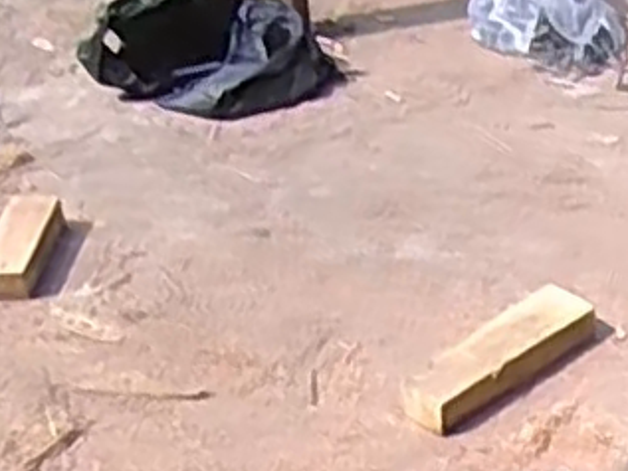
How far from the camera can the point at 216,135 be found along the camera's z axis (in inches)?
59.67

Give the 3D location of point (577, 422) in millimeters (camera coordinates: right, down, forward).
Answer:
(242, 171, 1061)

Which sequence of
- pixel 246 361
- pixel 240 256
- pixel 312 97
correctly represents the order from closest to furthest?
pixel 246 361
pixel 240 256
pixel 312 97

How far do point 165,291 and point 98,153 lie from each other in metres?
0.301

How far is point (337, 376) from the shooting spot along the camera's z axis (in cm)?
113.9

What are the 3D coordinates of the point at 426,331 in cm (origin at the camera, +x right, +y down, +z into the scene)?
(11.5, 9.8, 119.4)

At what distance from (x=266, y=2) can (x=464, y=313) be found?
61.7 cm

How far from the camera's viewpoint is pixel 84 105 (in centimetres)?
159.6

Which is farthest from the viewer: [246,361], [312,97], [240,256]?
[312,97]

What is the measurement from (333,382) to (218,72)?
1.811ft

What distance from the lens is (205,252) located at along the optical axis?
4.267ft

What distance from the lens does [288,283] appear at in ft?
4.103

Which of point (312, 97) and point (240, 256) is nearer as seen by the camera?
point (240, 256)

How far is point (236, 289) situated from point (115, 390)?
0.187 metres

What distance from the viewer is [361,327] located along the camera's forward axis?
1.194 meters

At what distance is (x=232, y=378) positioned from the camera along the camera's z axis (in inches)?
44.68

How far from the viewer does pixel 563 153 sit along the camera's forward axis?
146.0 centimetres

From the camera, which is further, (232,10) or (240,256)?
(232,10)

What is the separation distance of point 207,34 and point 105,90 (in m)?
0.153

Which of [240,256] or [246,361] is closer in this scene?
[246,361]

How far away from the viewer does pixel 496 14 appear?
168.2cm

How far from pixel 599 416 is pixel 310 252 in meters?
0.379

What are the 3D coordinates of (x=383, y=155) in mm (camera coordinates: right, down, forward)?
(87, -97, 1471)
